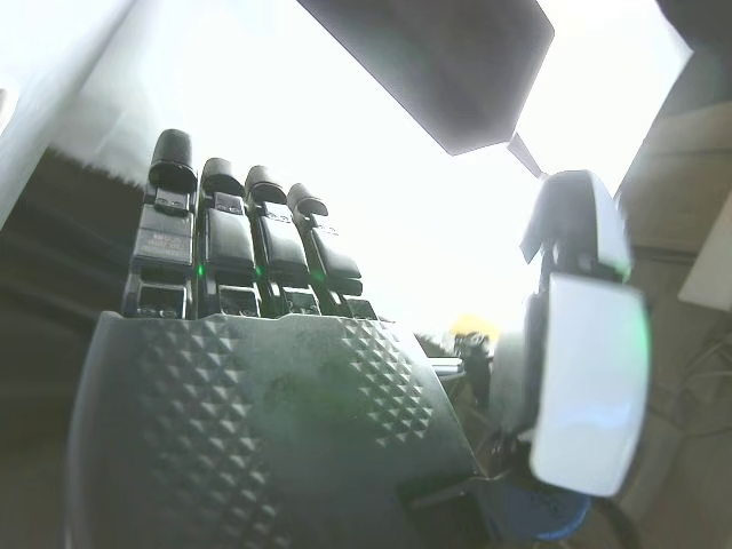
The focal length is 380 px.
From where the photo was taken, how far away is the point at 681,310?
140.5 cm

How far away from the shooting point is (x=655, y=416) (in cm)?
137.7

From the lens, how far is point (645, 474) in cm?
136.5

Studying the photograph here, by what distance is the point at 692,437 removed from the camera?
134.9cm

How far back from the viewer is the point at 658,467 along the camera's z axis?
1.36 metres

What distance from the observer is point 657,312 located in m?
1.42

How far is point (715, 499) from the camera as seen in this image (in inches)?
51.85

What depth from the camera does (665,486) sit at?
1350mm

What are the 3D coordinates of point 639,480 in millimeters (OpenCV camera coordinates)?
(963, 658, 1366)

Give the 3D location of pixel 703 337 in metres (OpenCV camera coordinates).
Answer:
(1.211, 0.134, 1.378)

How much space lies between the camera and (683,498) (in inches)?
52.60
